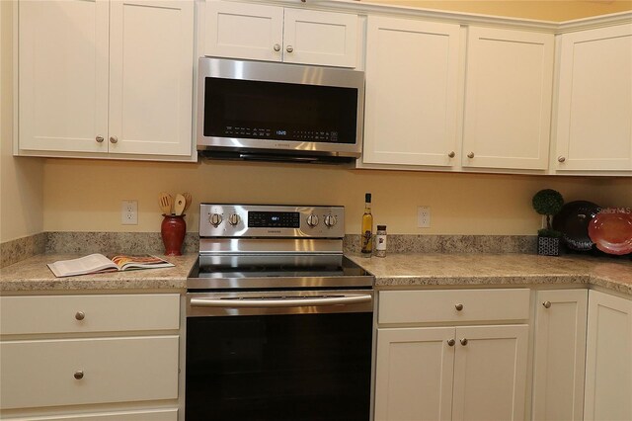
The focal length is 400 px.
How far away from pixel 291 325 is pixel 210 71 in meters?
1.14

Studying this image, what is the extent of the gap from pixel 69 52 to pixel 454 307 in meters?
1.98

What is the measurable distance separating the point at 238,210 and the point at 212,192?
21 centimetres

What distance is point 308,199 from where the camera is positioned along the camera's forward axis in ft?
7.34

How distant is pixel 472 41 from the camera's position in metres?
2.02

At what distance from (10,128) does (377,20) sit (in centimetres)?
170

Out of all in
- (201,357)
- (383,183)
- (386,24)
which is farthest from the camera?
(383,183)

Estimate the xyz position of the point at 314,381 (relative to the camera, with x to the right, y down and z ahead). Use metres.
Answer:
(-0.01, 0.69, 1.63)

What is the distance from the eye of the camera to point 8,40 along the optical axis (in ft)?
5.40

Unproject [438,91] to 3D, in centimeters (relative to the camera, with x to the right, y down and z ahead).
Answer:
(62, -60, 201)

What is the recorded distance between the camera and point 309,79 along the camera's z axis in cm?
185

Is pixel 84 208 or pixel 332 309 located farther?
pixel 84 208

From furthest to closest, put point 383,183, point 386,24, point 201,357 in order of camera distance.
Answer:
point 383,183
point 386,24
point 201,357

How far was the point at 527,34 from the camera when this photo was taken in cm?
207

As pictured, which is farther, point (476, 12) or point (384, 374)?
point (476, 12)

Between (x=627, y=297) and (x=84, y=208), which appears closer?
(x=627, y=297)

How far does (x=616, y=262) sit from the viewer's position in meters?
2.11

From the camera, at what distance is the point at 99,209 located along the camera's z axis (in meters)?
2.05

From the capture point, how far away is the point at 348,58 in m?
1.92

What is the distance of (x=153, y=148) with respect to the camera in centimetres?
180

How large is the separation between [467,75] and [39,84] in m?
1.97

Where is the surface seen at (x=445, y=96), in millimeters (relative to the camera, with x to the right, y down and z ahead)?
(652, -572, 2014)

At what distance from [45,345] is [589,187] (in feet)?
9.67
